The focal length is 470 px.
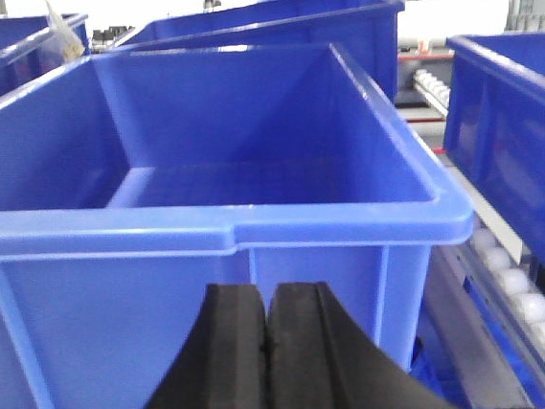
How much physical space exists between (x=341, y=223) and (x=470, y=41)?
18.66 inches

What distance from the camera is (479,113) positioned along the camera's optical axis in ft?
1.834

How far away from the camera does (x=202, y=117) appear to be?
680 mm

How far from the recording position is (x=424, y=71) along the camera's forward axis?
1.314 m

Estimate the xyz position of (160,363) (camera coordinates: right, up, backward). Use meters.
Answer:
(-0.067, -0.095, -0.289)

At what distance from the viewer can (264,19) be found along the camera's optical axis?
102.8cm

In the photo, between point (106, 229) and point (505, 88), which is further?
point (505, 88)

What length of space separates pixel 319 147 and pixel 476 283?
0.980 feet

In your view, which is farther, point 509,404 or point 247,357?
point 509,404

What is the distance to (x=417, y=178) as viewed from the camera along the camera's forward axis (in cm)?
27.4

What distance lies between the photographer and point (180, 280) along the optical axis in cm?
25.6

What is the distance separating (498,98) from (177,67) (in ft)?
1.324

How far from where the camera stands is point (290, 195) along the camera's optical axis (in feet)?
2.035

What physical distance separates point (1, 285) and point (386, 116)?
0.910 ft

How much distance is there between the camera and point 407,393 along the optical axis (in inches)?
2.92

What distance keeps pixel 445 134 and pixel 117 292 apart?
1.846 ft

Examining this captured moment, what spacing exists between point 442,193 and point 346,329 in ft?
0.568

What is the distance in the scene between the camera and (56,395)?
0.303m

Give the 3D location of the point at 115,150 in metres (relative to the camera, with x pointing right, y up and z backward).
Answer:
(-0.230, 0.079, -0.690)

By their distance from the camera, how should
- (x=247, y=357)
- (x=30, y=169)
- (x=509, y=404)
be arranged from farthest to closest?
1. (x=30, y=169)
2. (x=509, y=404)
3. (x=247, y=357)

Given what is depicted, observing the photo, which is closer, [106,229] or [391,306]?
[106,229]

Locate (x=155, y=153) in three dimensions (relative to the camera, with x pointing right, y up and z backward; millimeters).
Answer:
(-176, 76, -708)

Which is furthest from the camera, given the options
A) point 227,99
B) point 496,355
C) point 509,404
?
point 227,99
